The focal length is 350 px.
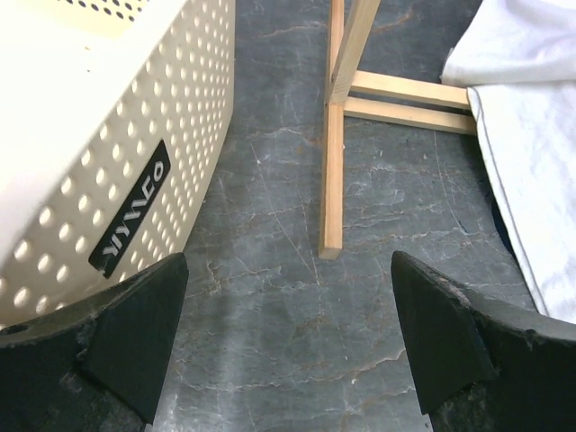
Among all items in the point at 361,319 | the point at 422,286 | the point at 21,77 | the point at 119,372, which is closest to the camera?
the point at 119,372

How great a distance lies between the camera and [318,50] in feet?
1.12

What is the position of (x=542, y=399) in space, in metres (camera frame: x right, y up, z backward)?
(0.044, -0.032, -0.061)

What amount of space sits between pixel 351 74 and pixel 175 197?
0.16m

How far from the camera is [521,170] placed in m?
0.27

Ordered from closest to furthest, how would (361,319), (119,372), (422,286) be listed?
1. (119,372)
2. (422,286)
3. (361,319)

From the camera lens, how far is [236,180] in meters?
0.27

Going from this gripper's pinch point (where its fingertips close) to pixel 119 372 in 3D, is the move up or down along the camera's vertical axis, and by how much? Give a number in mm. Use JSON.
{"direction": "down", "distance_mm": 21}

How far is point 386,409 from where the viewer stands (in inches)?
8.41

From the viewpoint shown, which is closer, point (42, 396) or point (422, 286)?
point (42, 396)

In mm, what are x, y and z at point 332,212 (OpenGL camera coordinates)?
(27, 2, -240)

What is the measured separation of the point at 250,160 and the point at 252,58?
0.11 metres

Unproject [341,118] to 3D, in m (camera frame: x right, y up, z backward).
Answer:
(0.038, 0.077, -0.279)

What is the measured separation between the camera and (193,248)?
0.790 feet

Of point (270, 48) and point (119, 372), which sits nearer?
point (119, 372)

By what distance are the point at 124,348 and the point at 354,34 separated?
8.68 inches

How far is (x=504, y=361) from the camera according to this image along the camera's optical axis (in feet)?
0.23

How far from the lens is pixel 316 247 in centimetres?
25.3

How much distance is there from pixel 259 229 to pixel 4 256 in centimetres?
17.5

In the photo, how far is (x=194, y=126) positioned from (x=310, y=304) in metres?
0.13

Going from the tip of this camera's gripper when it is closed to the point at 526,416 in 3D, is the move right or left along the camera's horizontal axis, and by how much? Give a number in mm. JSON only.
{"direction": "right", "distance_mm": 47}

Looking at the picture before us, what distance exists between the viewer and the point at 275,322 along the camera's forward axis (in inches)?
8.94

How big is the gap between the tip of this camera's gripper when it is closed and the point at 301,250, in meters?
0.10

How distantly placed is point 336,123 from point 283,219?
0.09m

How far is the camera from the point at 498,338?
0.237 ft

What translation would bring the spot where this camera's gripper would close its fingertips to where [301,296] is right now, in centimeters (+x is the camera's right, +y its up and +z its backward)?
(0.7, -3.5, -8.7)

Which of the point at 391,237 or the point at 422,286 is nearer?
the point at 422,286
